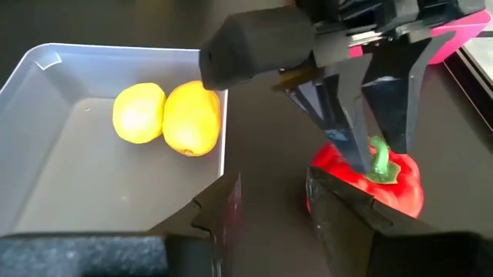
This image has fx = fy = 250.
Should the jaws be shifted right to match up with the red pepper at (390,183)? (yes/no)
Yes
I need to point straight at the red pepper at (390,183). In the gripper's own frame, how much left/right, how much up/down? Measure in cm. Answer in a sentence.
In the end effector's frame, pointing the fingers straight at the red pepper at (390,183) calls for a shift of 8.6 centimetres to the right and 3.1 centimetres down.
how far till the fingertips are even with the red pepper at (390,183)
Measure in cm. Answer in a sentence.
In the gripper's forward direction, the gap from the tips to the red pepper at (390,183) measures 5.0 centimetres.
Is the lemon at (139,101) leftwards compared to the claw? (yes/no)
Yes
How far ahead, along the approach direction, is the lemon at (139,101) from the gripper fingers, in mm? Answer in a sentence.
Along where the gripper points, the separation between its tips and the lemon at (139,101) is 131 millimetres.
